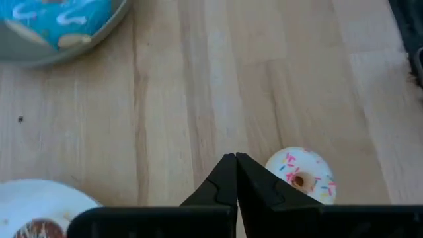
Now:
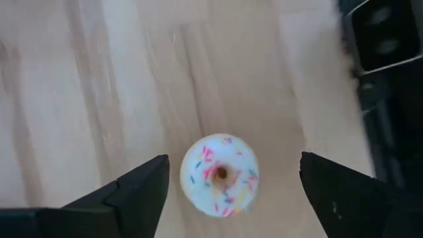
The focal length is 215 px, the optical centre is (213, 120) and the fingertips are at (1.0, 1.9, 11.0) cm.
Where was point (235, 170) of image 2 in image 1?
[314, 177]
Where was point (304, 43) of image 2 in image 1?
[372, 77]
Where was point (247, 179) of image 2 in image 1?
[326, 185]
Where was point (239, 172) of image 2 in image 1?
[318, 179]
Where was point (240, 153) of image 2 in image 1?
[319, 162]
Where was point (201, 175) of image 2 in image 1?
[284, 177]
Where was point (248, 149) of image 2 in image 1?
[325, 162]
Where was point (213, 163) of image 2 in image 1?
[294, 169]
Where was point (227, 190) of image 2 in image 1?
[306, 193]
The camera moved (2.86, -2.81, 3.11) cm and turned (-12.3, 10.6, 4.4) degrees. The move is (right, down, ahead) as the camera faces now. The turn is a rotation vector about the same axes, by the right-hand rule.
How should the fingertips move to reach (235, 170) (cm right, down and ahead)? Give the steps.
Same point in image 1: (314, 177)
Lens distortion: small
With the camera's turn undone = (314, 177) rotated by (12.3, -10.6, -4.4) degrees = (269, 122)
Parallax in y = 122 - 170 = -48 px
Pixels from centre = 122 - 120 = 2 px
Depth = (focal length * move down - pixels from centre * move ahead) / parallax = (215 * (-2.81) - 2 * 3.11) / (-48) = (-604.15 - 6.22) / (-48) = -610.37 / (-48) = 12.7 cm
Right of the camera = (x - centre x) * depth / focal length = (235 - 213) * 12.7 / 215 = 1.3 cm
Down from the camera = (y - centre y) * depth / focal length = (170 - 120) * 12.7 / 215 = 3.0 cm
From the fingertips = (right, down, depth) - fingertips = (1.3, 3.0, 12.7) - (1.0, 1.9, 11.0) = (0.3, 1.1, 1.7) cm
Is that point where the fingertips would close? maybe
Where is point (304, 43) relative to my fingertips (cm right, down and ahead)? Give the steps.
Same point in image 1: (372, 77)
Lens distortion: small
With the camera's turn undone = (372, 77) rotated by (12.3, -10.6, -4.4) degrees = (321, 23)
Parallax in y = 23 - 43 = -20 px
Pixels from centre = 23 - 120 = -97 px
Depth = (focal length * move down - pixels from centre * move ahead) / parallax = (215 * (-2.81) - (-97) * 3.11) / (-20) = (-604.15 - (-301.67)) / (-20) = -302.48 / (-20) = 15.1 cm
Right of the camera = (x - centre x) * depth / focal length = (304 - 213) * 15.1 / 215 = 6.4 cm
Down from the camera = (y - centre y) * depth / focal length = (43 - 120) * 15.1 / 215 = -5.4 cm
From the fingertips = (right, down, depth) - fingertips = (6.4, -5.4, 15.1) - (1.0, 1.9, 11.0) = (5.4, -7.3, 4.1) cm
Is that point where the fingertips would close? no
